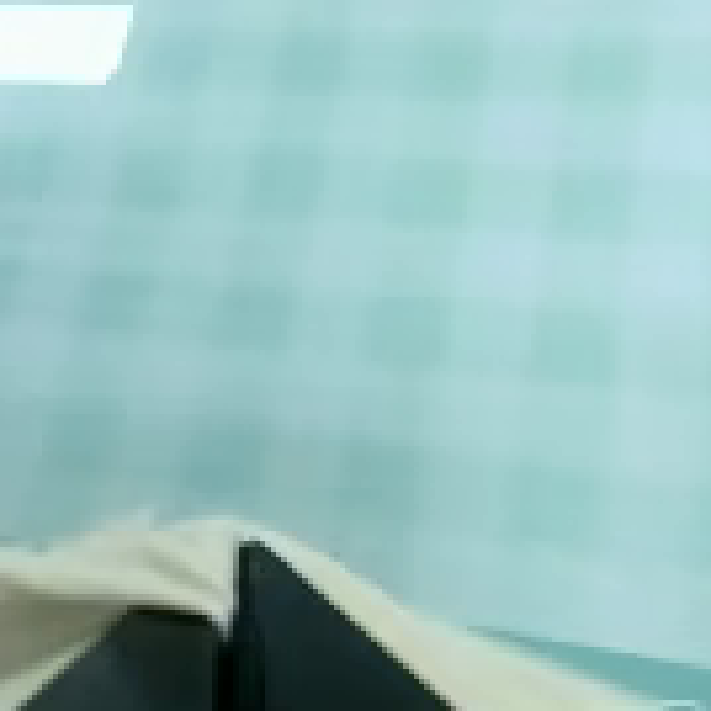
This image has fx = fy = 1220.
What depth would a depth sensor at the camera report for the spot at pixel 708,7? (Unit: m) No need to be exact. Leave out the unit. 0.63
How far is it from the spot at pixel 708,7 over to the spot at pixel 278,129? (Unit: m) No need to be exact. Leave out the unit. 0.22
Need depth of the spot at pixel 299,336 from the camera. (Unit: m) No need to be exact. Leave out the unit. 0.61
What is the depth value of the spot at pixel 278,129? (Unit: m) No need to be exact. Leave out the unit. 0.65
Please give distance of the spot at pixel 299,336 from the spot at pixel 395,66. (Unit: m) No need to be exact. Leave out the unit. 0.16
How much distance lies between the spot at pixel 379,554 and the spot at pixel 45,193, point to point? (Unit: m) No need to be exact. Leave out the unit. 0.28
